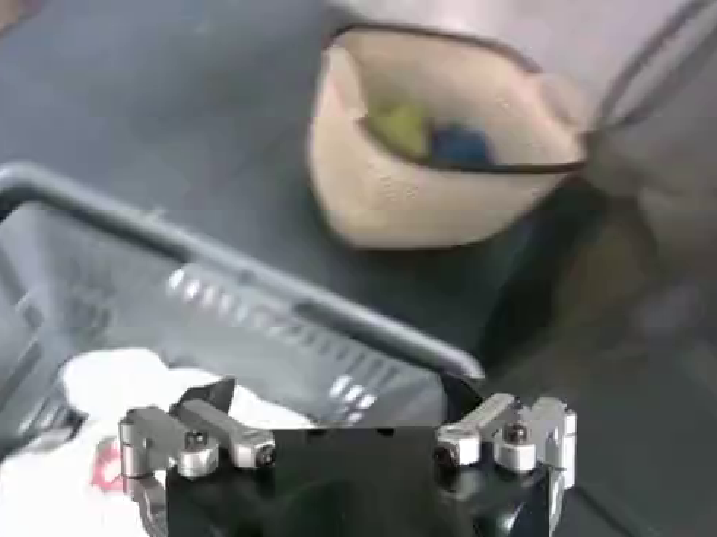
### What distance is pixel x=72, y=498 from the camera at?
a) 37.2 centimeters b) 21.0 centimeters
a

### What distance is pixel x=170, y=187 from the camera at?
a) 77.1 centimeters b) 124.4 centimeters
a

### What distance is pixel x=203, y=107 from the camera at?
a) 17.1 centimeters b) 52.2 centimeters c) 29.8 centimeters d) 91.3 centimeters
d

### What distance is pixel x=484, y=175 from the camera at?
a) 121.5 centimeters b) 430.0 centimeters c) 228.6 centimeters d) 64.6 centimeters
d

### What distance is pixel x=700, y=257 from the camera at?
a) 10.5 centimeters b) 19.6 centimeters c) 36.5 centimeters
c

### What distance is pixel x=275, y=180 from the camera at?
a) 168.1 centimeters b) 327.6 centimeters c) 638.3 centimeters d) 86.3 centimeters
d

